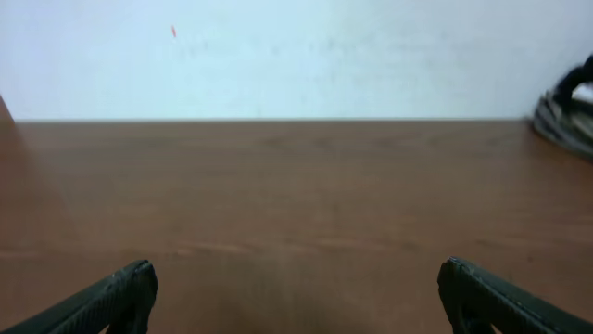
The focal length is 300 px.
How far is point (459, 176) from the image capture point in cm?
44.6

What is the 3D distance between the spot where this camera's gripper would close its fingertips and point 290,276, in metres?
0.21

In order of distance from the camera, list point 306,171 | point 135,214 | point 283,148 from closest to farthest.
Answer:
point 135,214 < point 306,171 < point 283,148

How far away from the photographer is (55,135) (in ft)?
1.81

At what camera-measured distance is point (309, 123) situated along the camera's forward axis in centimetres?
60.6

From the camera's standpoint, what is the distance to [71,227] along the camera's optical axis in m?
0.35

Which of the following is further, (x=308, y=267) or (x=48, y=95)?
(x=48, y=95)

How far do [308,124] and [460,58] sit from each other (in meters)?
0.32

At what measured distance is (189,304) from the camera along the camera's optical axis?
0.867 ft

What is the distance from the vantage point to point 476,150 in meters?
0.52

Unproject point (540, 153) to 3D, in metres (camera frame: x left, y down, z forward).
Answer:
(-0.415, -0.024, 0.511)

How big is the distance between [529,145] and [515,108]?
12.5 centimetres

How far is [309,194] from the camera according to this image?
40.6 cm

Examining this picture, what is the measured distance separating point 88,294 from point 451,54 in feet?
2.11

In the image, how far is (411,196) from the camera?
40.4cm

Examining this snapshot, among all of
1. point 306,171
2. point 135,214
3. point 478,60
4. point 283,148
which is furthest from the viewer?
point 478,60

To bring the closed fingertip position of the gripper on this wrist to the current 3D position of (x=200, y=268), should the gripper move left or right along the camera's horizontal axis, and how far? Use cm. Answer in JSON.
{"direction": "left", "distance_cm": 9.7}

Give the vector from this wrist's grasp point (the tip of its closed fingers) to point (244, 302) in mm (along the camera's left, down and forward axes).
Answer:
(48, 86, 171)

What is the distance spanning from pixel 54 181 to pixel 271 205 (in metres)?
0.32

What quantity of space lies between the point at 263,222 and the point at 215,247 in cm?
6.3

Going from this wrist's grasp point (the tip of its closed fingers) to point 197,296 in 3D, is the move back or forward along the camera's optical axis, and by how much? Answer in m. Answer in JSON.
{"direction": "forward", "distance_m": 0.176}

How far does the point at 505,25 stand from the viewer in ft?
1.76

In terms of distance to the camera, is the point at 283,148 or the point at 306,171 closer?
the point at 306,171

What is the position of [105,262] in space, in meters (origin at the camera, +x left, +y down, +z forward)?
(0.197, 0.096, 0.304)

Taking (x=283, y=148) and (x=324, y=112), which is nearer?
(x=283, y=148)

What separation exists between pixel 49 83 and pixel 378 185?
638mm

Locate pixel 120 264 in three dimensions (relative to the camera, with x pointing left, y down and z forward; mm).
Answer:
(179, 98, 301)
